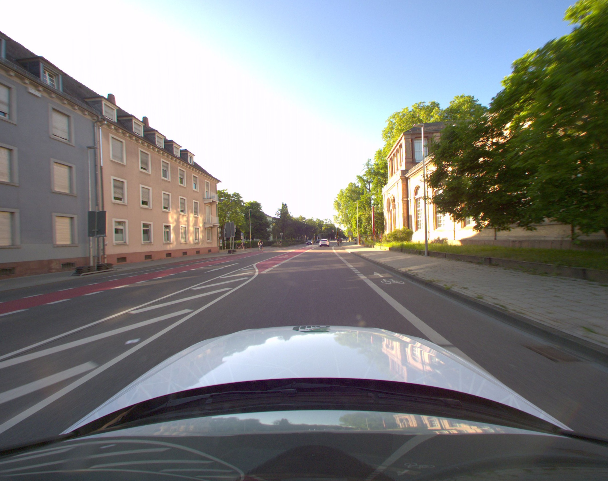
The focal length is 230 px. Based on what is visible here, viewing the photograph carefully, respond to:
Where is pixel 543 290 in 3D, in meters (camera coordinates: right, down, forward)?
(5.61, 1.21, 5.44)

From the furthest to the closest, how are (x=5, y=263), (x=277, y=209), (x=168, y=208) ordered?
(x=277, y=209)
(x=168, y=208)
(x=5, y=263)

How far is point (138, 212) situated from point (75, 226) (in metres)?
5.56

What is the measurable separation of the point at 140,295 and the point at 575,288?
1147cm

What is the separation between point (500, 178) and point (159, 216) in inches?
1069

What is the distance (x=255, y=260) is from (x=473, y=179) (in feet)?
48.1

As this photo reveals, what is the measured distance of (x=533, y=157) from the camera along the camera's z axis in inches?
199

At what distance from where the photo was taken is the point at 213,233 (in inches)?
1355

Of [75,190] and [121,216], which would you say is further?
[121,216]

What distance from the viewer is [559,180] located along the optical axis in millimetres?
7495

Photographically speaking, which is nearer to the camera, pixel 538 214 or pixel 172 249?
pixel 538 214

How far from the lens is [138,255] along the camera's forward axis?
20710mm

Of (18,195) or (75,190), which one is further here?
(75,190)

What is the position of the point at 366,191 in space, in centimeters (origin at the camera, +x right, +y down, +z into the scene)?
(1542, -1238, 6024)

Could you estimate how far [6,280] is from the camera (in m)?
11.7

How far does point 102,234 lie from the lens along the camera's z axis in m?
14.3

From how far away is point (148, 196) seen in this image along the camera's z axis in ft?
73.1

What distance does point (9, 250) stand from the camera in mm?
12302

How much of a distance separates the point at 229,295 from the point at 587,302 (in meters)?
7.93

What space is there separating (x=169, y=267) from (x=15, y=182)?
8926 millimetres

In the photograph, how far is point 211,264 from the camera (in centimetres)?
1619

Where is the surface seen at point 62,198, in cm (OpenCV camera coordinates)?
(-1606, -259, 1488)

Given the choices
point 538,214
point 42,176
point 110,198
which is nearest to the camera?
point 538,214
